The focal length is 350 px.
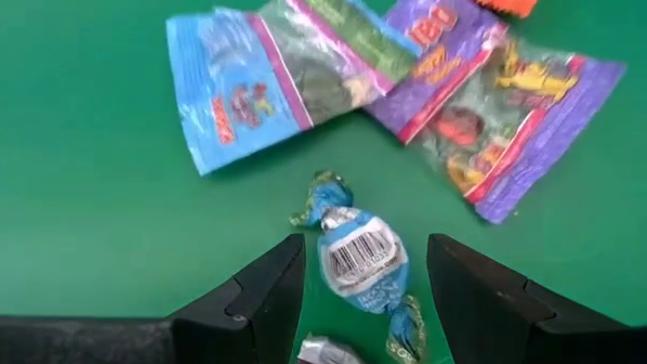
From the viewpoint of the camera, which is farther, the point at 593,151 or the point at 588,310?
the point at 593,151

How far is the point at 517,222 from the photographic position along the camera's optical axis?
0.140 metres

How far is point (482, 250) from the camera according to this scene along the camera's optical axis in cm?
13.7

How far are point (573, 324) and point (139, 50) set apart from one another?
179 mm

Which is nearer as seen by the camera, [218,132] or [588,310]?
[588,310]

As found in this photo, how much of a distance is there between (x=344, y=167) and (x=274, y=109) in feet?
0.119

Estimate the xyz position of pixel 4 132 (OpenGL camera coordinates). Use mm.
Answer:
(-135, 21, -147)

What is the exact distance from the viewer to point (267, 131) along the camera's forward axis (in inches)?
5.28

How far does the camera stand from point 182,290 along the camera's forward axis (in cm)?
13.3

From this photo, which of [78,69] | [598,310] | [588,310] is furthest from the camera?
[78,69]

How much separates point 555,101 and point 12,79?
0.229 m

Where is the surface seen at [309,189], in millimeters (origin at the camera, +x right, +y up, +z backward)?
(-5, -3, -140)

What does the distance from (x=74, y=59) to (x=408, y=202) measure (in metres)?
0.159

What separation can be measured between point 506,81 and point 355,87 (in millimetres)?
63

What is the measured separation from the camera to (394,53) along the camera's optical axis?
0.146m

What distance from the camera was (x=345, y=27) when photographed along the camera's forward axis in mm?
151

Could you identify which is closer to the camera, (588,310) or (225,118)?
(588,310)

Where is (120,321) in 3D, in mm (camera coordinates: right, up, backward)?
(-21, -14, -35)

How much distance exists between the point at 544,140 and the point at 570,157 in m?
0.020

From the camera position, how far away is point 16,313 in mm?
130

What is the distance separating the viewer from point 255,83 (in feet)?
0.455

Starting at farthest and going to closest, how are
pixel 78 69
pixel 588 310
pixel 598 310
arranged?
pixel 78 69
pixel 598 310
pixel 588 310

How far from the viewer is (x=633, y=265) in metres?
0.136
